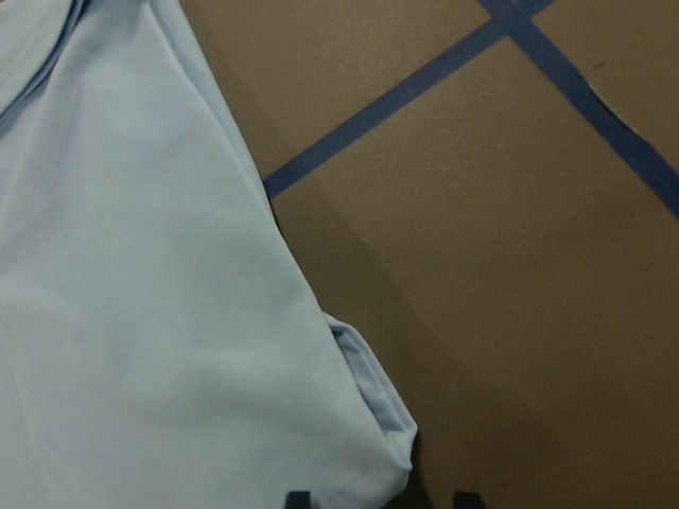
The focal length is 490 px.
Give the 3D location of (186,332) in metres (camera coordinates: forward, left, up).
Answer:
(0.196, 0.062, -0.032)

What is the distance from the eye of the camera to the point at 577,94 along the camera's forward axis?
0.179 metres

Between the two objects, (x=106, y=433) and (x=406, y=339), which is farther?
(x=106, y=433)

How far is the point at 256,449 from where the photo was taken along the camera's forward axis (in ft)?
0.588

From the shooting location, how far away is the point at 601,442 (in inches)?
5.94

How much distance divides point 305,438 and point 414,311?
6.0cm

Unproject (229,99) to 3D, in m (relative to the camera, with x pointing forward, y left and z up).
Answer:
(0.226, 0.051, 0.071)

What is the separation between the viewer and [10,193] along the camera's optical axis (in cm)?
24.6

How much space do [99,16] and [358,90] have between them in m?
0.157

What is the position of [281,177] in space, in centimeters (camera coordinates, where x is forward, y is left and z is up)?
(20.7, 2.5, 3.2)

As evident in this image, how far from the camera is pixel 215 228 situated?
0.663 ft

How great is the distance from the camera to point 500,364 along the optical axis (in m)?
0.165

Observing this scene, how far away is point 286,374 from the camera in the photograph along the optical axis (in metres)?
0.180

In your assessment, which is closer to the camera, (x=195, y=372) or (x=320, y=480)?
(x=320, y=480)

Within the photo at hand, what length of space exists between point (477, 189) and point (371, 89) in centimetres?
6.3

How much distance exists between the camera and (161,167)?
8.53 inches

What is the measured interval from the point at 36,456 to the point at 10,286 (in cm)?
7.9

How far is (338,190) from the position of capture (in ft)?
0.649

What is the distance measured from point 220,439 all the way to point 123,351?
0.055m

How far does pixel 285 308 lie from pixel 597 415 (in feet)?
0.365

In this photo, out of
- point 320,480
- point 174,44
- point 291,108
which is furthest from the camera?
point 174,44

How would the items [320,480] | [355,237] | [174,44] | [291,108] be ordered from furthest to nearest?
1. [174,44]
2. [291,108]
3. [355,237]
4. [320,480]

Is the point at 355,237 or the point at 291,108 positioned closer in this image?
the point at 355,237
